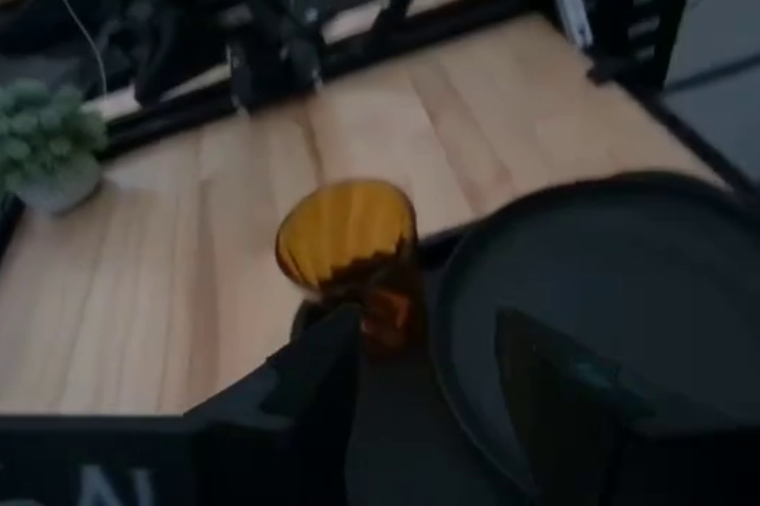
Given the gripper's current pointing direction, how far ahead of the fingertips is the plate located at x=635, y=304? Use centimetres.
19.7
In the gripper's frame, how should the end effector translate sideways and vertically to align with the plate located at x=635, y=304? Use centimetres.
right: 15.8; down: 9.1
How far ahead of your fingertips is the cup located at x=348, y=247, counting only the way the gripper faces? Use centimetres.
21.1
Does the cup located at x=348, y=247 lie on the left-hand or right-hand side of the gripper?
left
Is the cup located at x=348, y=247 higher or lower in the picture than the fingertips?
higher
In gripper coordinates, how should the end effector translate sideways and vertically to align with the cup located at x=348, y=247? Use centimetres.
left: 4.3; down: 5.3
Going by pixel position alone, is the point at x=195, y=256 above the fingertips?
yes
